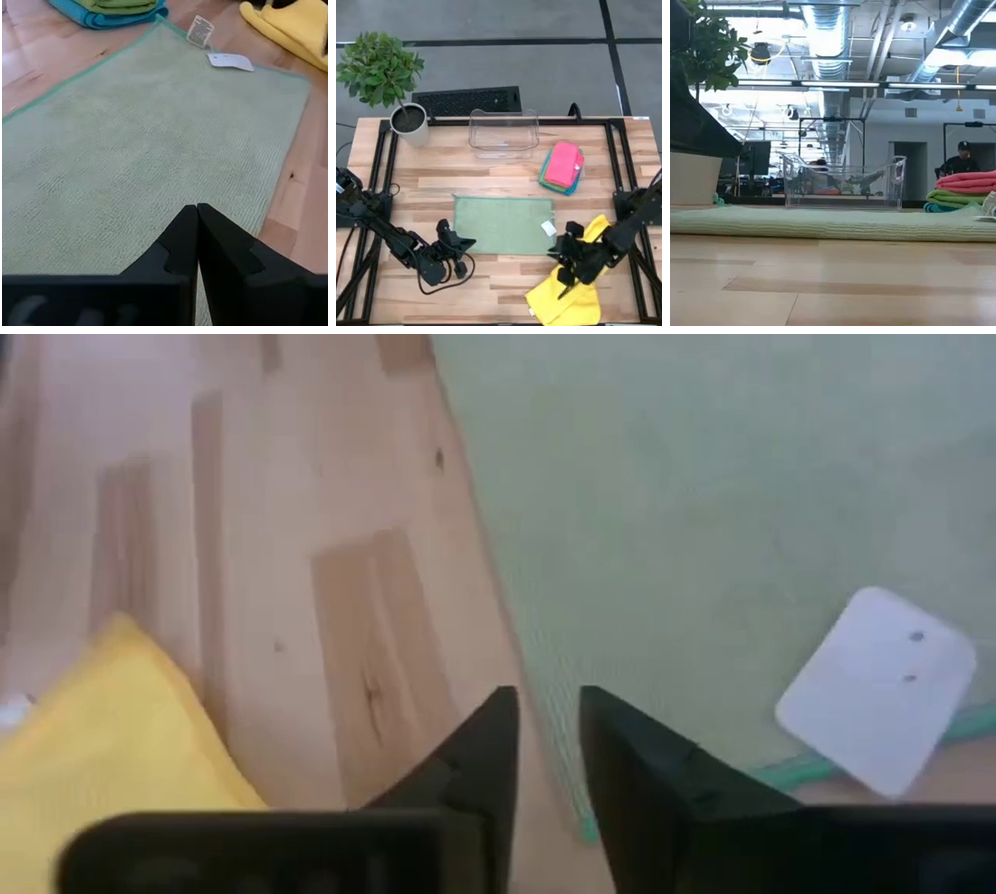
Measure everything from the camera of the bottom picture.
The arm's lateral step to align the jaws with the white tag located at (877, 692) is 10 centimeters to the right.
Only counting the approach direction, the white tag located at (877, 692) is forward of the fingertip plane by 4 centimeters.
